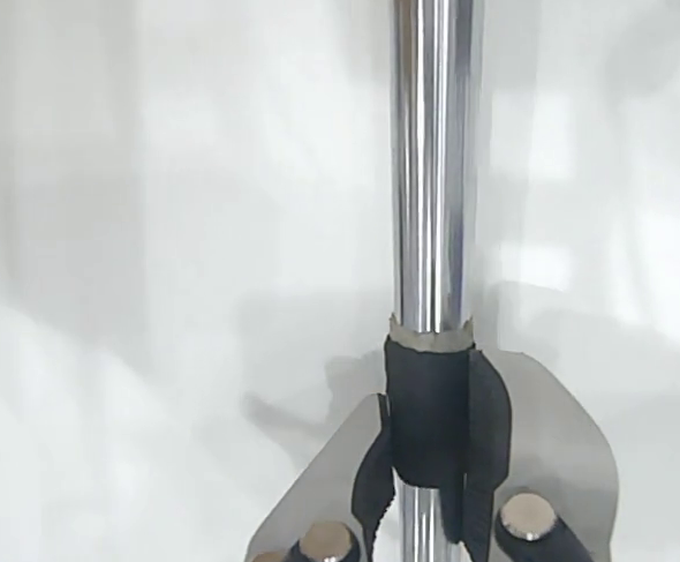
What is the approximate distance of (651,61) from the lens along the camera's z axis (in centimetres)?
10.1

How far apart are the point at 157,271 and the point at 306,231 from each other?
47 millimetres

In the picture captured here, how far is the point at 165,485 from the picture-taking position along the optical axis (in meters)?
0.185

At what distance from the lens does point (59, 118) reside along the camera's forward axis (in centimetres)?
16.0

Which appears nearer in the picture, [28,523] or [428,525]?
[428,525]

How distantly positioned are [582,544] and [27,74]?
0.168 m

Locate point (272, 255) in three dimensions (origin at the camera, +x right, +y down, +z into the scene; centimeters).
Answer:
(-1.7, -0.4, 14.6)

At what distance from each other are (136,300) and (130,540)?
94 millimetres

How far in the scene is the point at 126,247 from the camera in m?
0.163

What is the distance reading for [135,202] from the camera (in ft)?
0.518

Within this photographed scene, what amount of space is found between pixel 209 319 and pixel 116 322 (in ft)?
0.103

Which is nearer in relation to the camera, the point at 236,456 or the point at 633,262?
the point at 633,262

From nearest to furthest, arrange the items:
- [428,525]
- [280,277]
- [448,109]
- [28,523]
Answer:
1. [448,109]
2. [428,525]
3. [280,277]
4. [28,523]

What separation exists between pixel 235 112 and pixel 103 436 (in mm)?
115

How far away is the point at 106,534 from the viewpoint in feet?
0.671

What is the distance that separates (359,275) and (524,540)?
0.077m

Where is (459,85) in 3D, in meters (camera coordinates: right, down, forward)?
(0.019, -0.031, 0.093)

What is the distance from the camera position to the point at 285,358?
15.3cm

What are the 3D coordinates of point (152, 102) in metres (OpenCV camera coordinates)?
(-0.044, -0.040, 0.148)

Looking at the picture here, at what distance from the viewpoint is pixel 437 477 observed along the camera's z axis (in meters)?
0.113

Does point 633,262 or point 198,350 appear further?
point 198,350

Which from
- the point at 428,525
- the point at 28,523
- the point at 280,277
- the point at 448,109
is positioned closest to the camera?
the point at 448,109

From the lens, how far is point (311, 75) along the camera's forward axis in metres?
0.129
